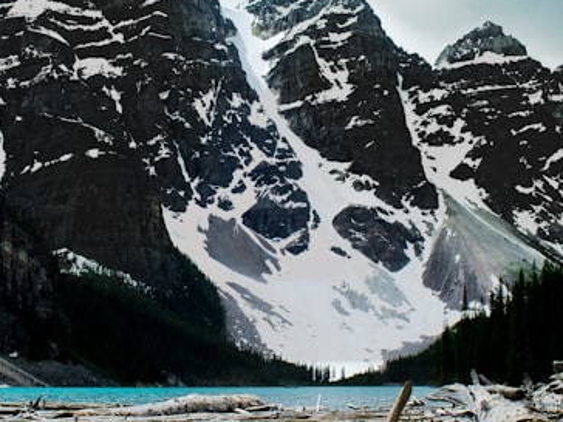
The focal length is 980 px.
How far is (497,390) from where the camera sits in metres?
28.8

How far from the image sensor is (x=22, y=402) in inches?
1957

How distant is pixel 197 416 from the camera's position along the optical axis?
3403 centimetres

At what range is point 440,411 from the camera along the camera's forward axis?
3121cm

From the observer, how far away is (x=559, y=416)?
22.9 m

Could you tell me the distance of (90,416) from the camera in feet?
105
